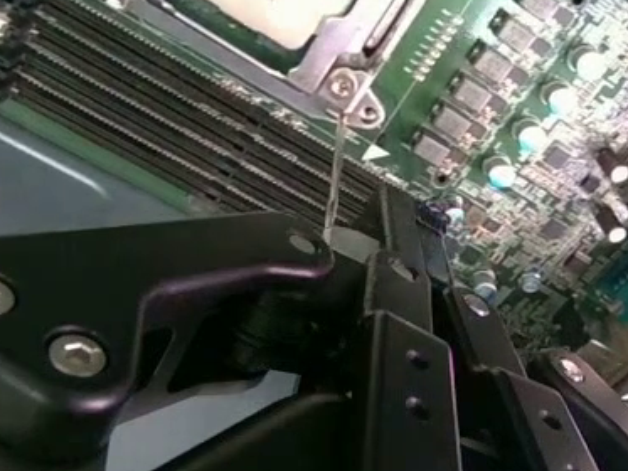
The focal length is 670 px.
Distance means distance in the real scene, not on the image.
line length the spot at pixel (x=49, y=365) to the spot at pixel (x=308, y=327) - 0.05 m
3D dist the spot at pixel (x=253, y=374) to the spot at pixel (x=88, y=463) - 0.04 m
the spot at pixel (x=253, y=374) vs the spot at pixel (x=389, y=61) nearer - the spot at pixel (x=253, y=374)
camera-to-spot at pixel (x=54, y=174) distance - 0.21 m
